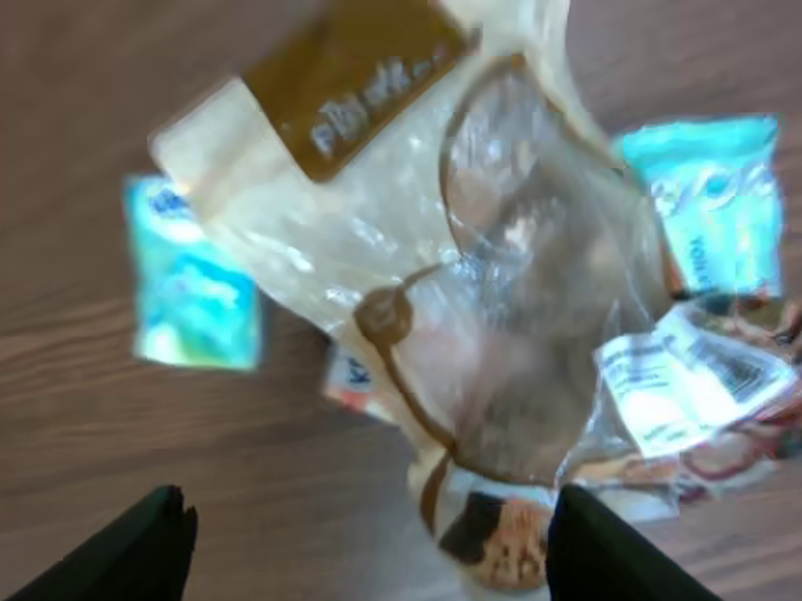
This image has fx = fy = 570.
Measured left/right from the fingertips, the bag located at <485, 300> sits 5 centimeters right.
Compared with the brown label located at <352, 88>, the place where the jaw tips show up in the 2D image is lower.
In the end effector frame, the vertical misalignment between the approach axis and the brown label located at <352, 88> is 6 centimeters up.
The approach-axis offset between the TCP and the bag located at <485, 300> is 11 centimeters.
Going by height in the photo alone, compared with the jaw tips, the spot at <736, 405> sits higher.
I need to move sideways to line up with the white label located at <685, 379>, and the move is 10 centimeters right.
